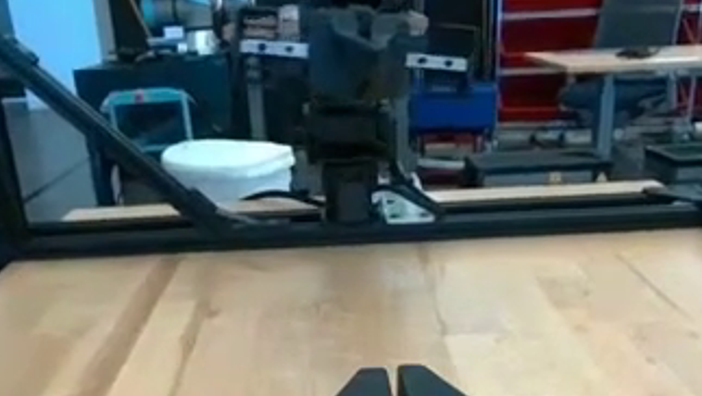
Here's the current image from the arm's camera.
(1) Tell me whether the surface at column 466, row 131 is closer to the camera than the surface at column 359, row 59. Return a boolean.
Solution: false
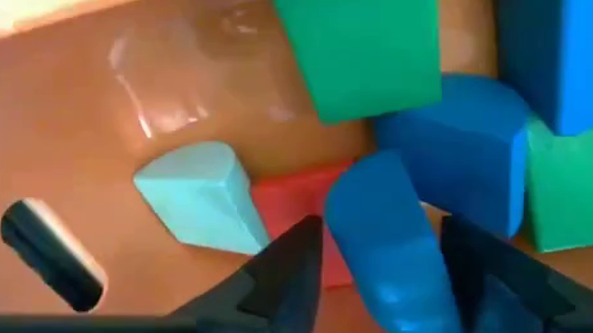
(2) Tell me whether the surface at column 1, row 1 is closer to the camera than the surface at column 364, row 28. Return a boolean.
Solution: false
